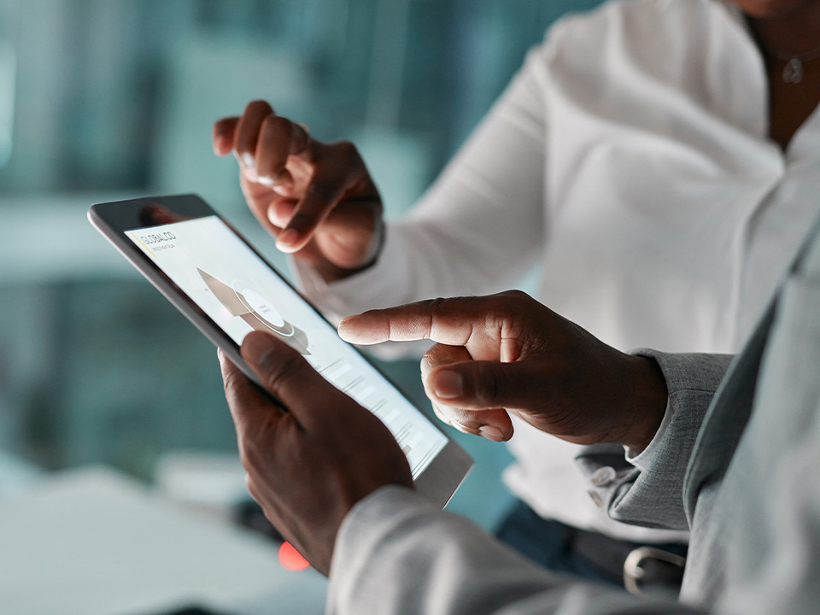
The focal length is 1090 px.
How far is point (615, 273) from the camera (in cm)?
84.1
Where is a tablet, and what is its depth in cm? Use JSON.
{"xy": [269, 307], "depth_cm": 61.9}
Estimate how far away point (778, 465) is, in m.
0.453
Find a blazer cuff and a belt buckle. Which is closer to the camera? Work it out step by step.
Blazer cuff: at (664, 453), depth ~ 57.4 cm
Belt buckle: at (639, 571), depth ~ 80.0 cm
Comparison: 57.4 < 80.0
Closer to the camera: blazer cuff
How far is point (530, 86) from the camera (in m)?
0.992
